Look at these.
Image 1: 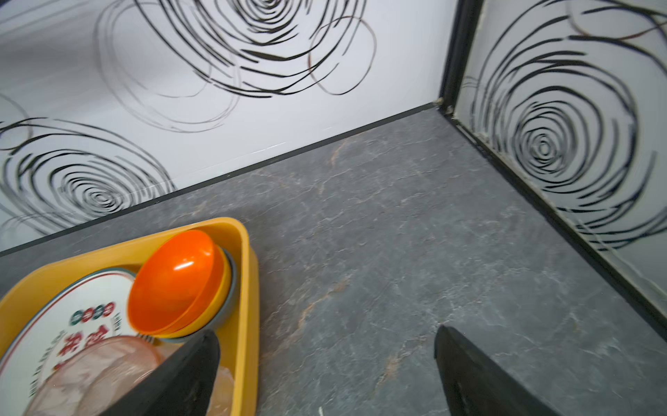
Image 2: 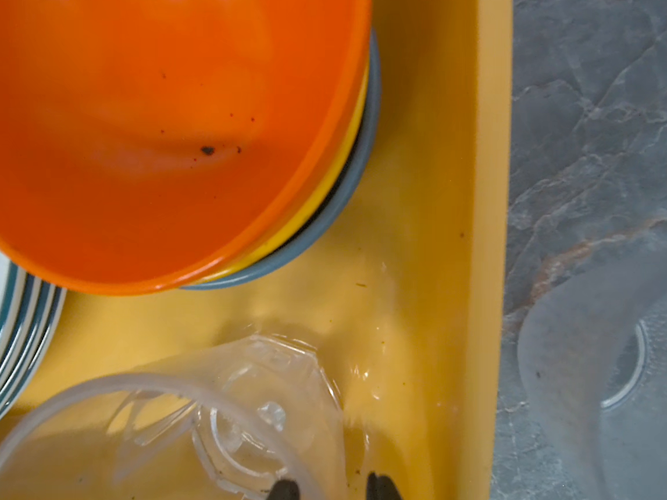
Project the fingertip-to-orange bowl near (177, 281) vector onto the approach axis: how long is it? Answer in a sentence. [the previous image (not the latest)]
Ignoring sideways offset, the orange bowl near (177, 281) is ahead of the fingertips along the gripper's axis by 159 mm.
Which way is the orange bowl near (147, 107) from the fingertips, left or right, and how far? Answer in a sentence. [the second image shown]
The lateral move that lines the hand up with the orange bowl near (147, 107) is 52 mm to the left.
